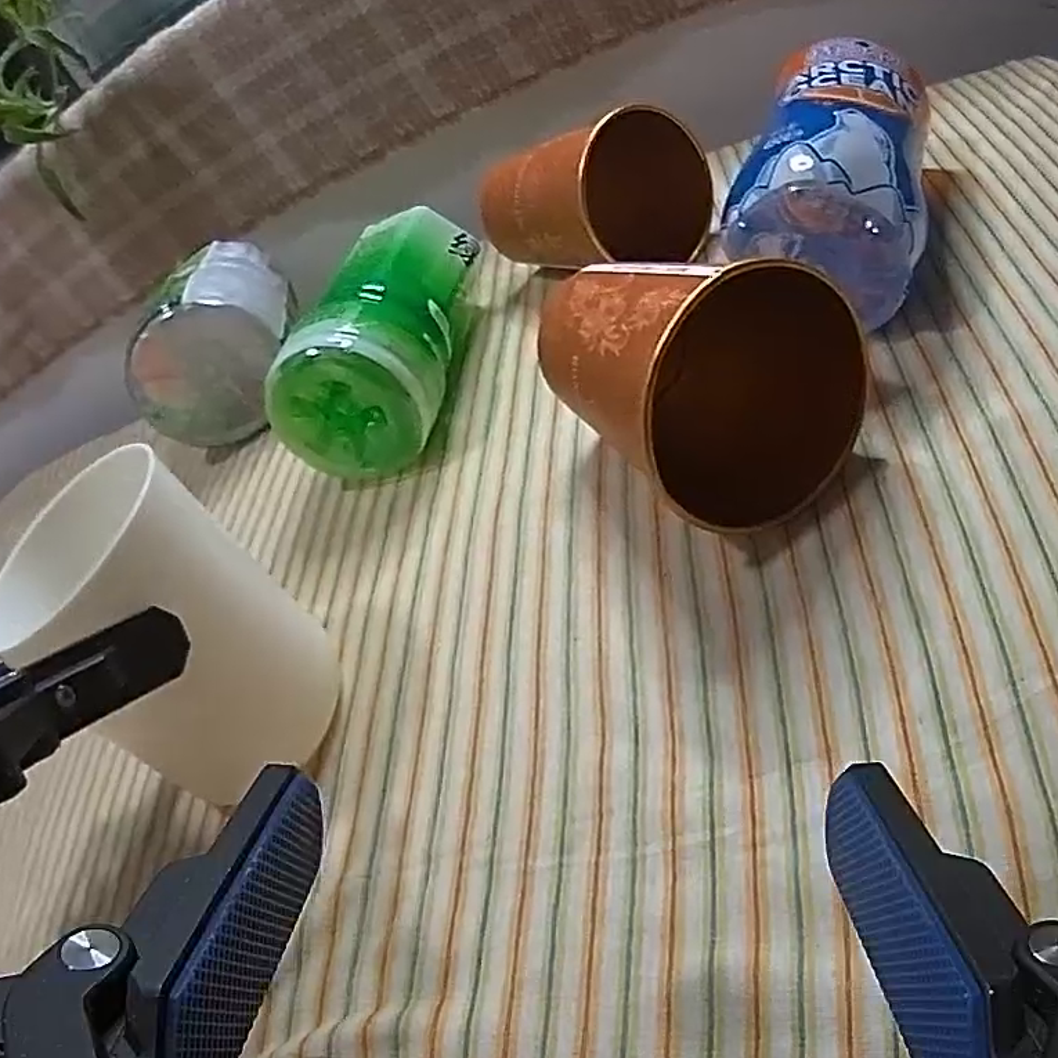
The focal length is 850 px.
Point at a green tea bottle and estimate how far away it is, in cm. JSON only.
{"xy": [364, 371], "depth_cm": 29.2}
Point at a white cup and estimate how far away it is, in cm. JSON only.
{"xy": [125, 540], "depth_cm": 18.9}
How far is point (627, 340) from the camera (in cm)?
20.9
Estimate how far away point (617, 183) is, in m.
0.337
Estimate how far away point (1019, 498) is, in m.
0.201
